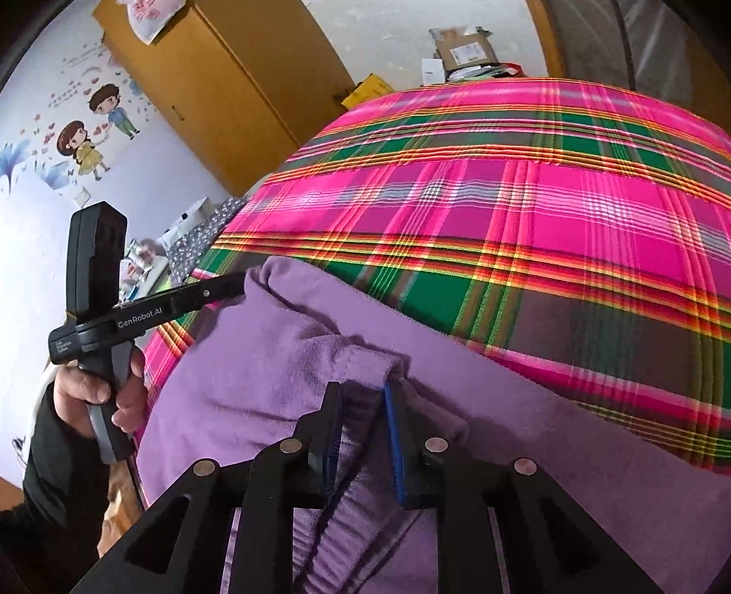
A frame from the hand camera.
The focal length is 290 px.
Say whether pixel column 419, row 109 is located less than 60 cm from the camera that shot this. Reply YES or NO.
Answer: YES
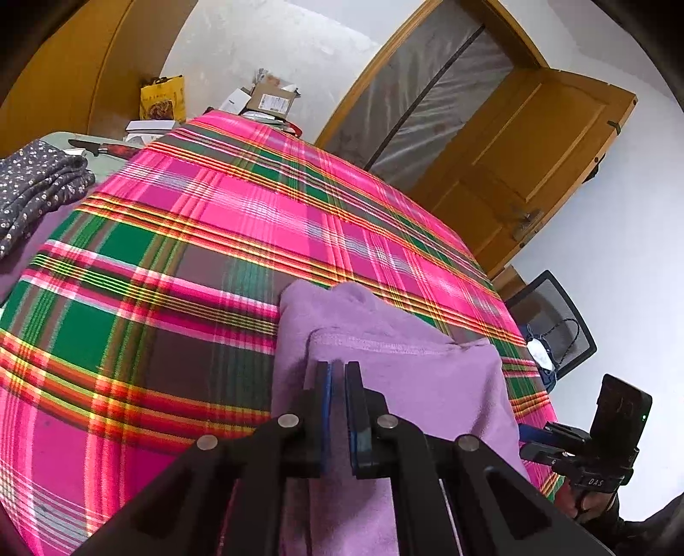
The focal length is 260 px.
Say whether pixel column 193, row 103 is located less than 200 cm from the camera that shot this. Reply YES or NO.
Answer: YES
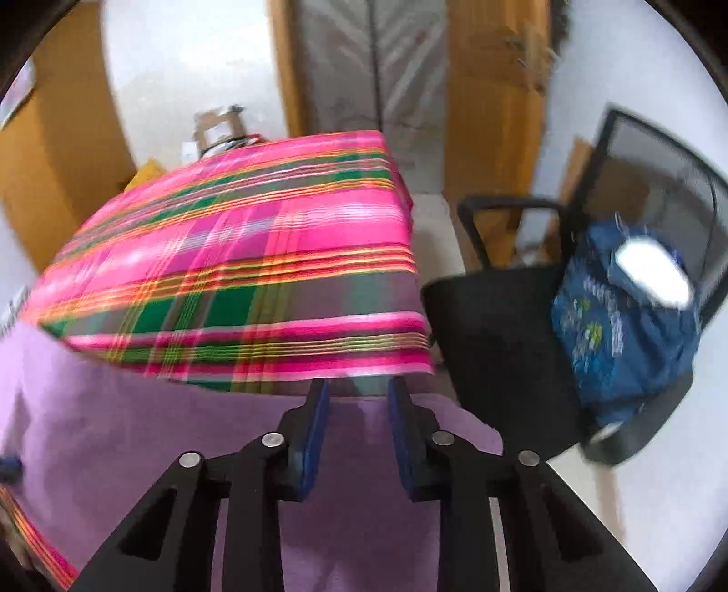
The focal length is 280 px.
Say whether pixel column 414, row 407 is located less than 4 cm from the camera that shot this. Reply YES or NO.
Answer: NO
